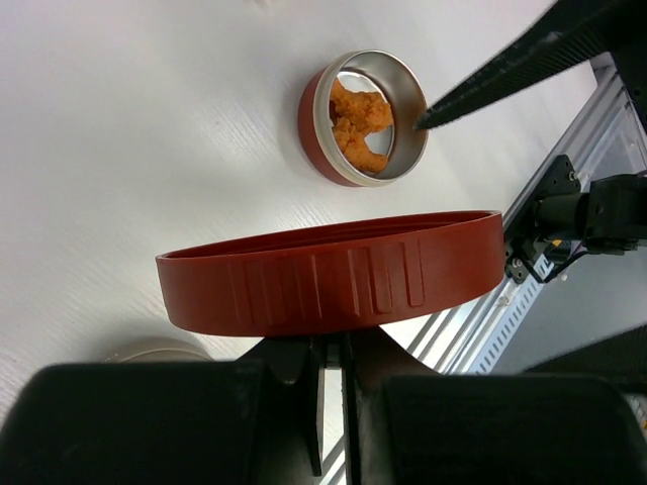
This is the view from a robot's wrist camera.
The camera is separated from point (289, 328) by 9.2 cm.
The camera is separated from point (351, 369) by 7.2 cm.
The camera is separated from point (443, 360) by 46.9 cm.
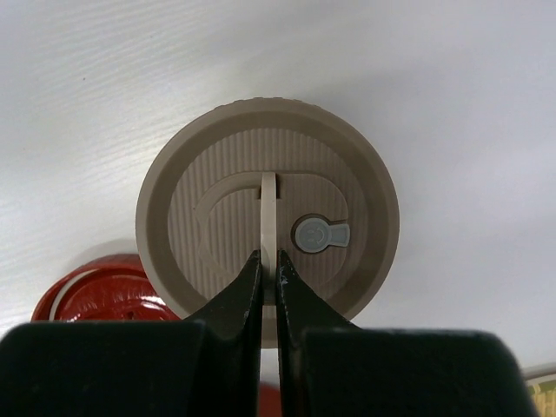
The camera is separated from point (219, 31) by 18.5 cm.
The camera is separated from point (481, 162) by 20.5 cm.
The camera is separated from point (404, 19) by 18.6 cm.
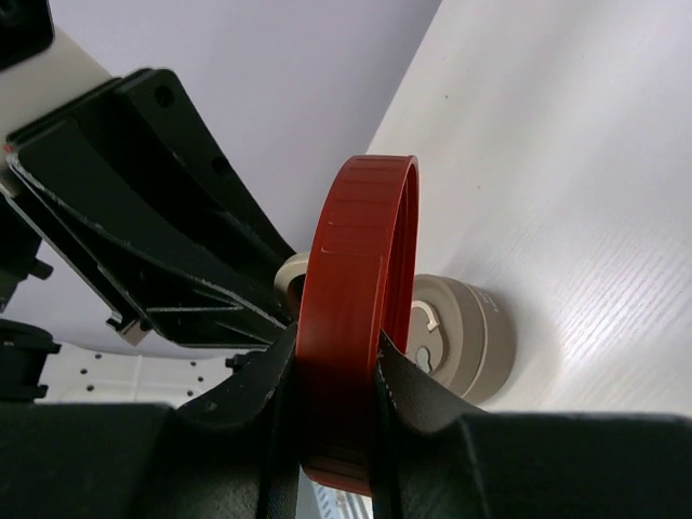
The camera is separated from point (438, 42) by 57.3 cm.
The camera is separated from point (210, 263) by 15.1 cm.
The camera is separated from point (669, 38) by 30.7 cm.
